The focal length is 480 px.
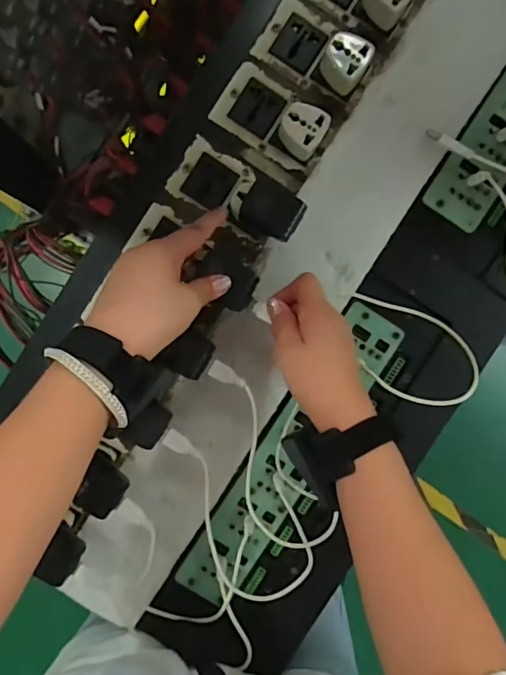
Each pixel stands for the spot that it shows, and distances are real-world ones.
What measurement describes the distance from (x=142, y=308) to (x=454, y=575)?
0.930ft

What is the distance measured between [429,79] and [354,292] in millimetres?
207

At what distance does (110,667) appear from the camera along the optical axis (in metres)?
0.418

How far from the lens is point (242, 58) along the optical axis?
0.446m

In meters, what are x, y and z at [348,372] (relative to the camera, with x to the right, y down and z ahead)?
(0.073, 0.027, 0.371)

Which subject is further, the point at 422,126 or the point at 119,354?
the point at 422,126

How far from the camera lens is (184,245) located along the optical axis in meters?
0.359

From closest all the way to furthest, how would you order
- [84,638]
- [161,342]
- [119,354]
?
[119,354], [161,342], [84,638]

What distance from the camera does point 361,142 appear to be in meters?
0.448

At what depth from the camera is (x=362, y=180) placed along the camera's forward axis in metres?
0.448

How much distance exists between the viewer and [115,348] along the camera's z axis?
0.302 m

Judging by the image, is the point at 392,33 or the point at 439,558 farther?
the point at 392,33

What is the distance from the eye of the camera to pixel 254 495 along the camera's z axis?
47.3 cm

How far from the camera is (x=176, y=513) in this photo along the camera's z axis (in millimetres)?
461

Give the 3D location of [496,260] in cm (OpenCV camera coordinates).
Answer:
(23.3, -7.3, 46.3)

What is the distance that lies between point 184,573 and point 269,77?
48.1 cm

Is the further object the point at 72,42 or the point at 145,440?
the point at 72,42

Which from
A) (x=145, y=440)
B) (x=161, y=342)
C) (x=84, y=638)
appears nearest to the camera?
(x=161, y=342)

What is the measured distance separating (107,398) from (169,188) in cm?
23.0

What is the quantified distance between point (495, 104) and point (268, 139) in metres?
0.218

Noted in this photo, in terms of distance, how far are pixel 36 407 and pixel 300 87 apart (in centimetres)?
36.0

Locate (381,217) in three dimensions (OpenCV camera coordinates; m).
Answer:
(0.120, -0.111, 0.449)

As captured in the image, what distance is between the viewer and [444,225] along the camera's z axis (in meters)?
0.465
